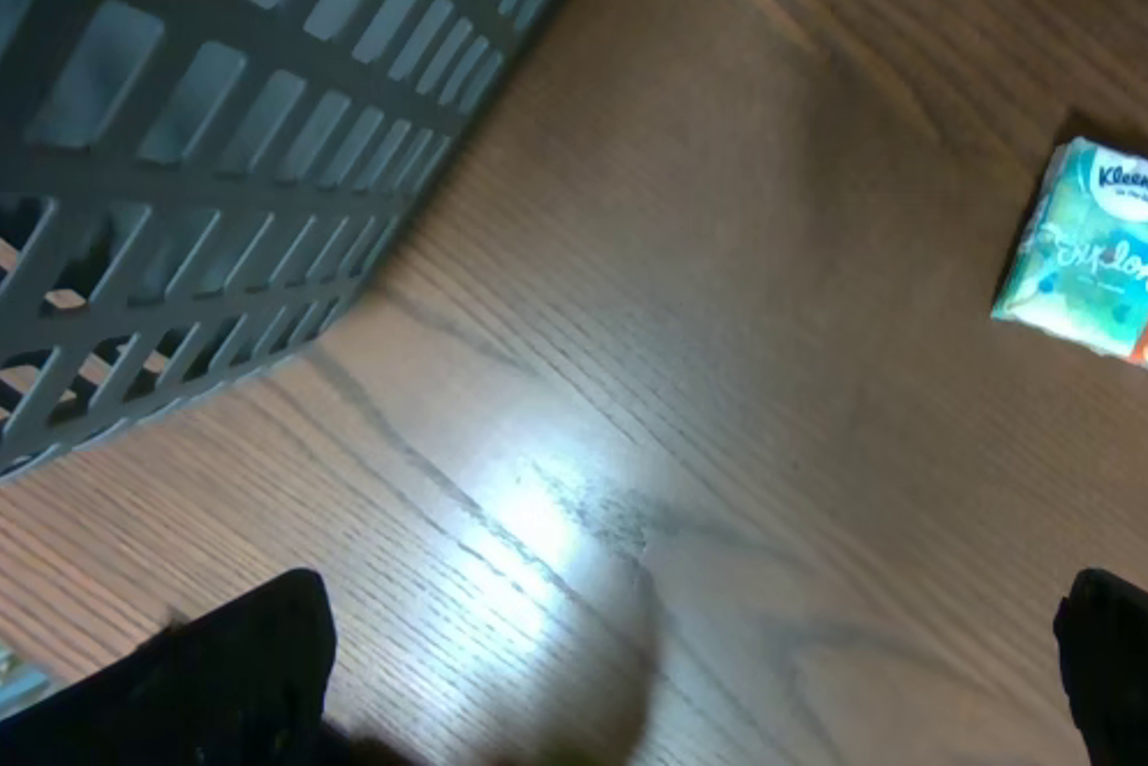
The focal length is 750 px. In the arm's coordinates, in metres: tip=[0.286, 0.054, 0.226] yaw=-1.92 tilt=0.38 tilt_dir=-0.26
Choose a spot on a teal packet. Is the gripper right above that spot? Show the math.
Teal packet: pixel (1116, 202)
Where the gripper would land: (705, 388)
Gap right in the picture ≈ 0.156 m
Gap up in the picture ≈ 0.078 m
Picture right, in the arm's axes = (cos(yaw), sin(yaw)) = (cos(-1.92), sin(-1.92)) = (-0.342, -0.940)
Picture up, in the arm's axes = (-sin(yaw), cos(yaw)) = (0.940, -0.342)
Move = gap right * picture right + gap up * picture up = 0.156 * (-0.342, -0.940) + 0.078 * (0.940, -0.342) = (0.020, -0.173) m
Target = tip + move = (0.286, 0.054) + (0.020, -0.173) = (0.306, -0.119) m
Distance to move = sqrt(0.020^2 + (-0.173)^2) = 0.174 m
Lined up (within 0.02 m)? 0.174 >= 0.02, so no
